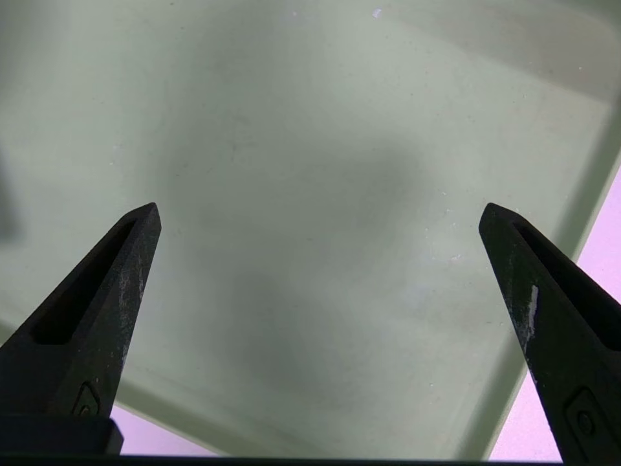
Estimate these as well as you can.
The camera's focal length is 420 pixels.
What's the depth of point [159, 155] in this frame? About 21.0cm.
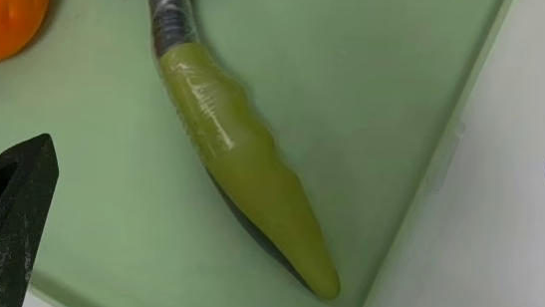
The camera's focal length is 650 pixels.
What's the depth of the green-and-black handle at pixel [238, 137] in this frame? About 25.1cm.
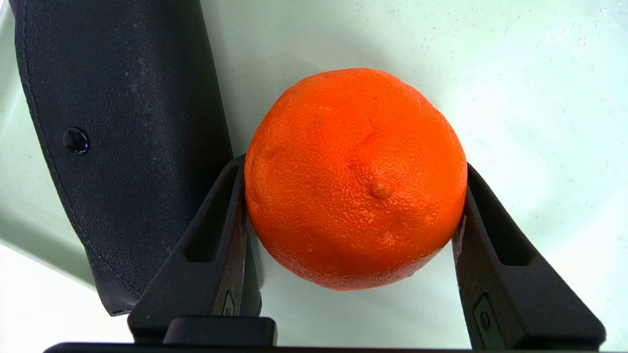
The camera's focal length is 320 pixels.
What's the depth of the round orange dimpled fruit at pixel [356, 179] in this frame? About 8.0cm.
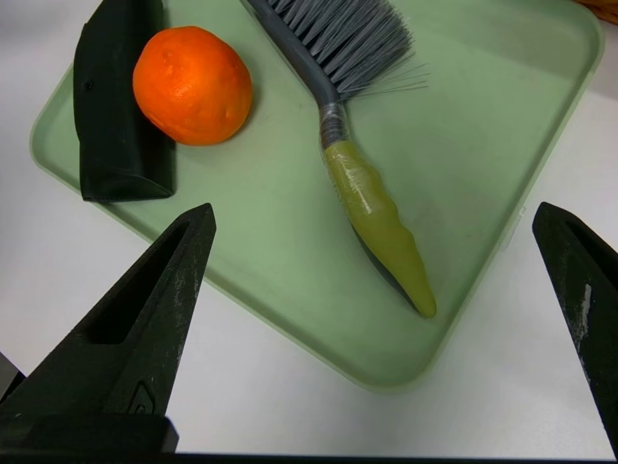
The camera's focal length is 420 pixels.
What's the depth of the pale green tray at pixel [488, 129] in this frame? About 25.7cm.
